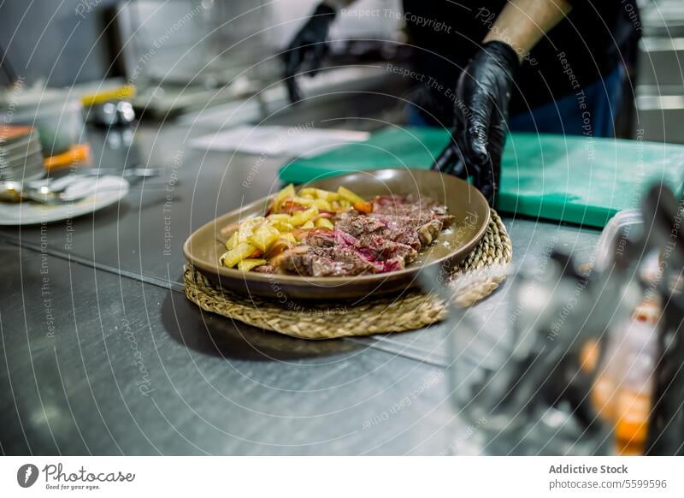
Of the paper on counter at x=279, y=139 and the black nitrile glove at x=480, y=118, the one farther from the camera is the paper on counter.
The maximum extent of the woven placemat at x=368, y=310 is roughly 28 cm.
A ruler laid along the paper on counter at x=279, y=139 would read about 31 cm.
